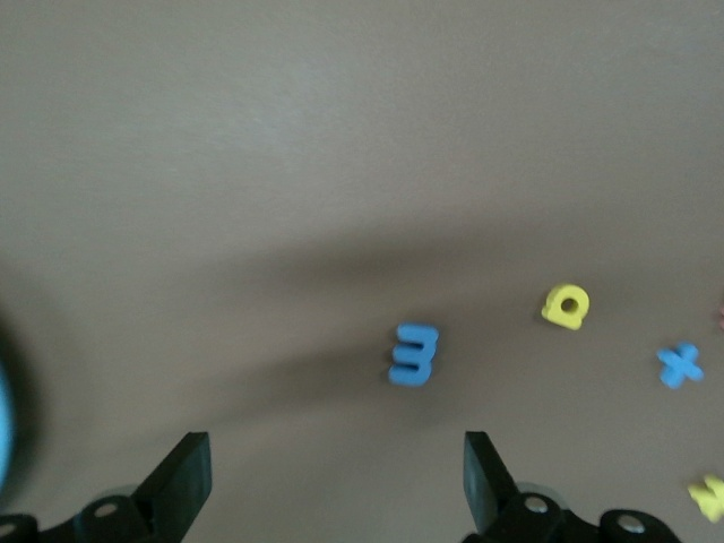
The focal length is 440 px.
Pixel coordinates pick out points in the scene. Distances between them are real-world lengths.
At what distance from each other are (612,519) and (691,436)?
0.274 metres

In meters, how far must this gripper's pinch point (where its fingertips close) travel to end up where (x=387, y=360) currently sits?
0.110

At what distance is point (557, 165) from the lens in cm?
25.7

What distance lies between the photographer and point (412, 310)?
0.266 meters

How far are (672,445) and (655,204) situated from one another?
170 mm

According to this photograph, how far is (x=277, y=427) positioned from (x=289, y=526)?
7.3 centimetres

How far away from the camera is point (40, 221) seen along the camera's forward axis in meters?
0.236

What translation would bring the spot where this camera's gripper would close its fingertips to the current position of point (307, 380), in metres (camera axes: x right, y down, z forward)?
(-0.025, 0.002, 0.104)

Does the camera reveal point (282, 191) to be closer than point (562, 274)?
Yes

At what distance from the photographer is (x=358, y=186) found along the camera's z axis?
248 millimetres

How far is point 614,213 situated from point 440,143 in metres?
0.117

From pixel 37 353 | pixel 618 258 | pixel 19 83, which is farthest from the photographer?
pixel 618 258

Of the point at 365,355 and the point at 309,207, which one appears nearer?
the point at 309,207

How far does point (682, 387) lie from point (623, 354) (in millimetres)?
53

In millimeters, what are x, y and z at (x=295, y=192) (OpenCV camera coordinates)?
(-39, -47, 246)

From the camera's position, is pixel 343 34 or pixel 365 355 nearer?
pixel 343 34

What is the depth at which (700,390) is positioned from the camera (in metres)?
0.297

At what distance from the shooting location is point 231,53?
229 millimetres

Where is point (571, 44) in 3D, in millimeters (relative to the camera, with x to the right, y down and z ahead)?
(116, -130, 244)

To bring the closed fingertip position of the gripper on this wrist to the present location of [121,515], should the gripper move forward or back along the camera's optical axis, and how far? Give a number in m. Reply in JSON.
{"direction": "back", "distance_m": 0.063}

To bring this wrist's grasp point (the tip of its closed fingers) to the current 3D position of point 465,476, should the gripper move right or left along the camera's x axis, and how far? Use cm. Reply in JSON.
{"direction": "right", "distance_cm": 4.4}

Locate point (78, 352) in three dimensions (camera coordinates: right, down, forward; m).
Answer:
(-0.166, 0.044, 0.251)

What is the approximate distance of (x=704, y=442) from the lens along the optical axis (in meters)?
0.306

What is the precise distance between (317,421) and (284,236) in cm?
11.7

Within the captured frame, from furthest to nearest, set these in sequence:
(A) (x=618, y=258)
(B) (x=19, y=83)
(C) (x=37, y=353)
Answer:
1. (A) (x=618, y=258)
2. (C) (x=37, y=353)
3. (B) (x=19, y=83)

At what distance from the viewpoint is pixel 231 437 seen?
27.1cm

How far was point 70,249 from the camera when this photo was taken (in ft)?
0.788
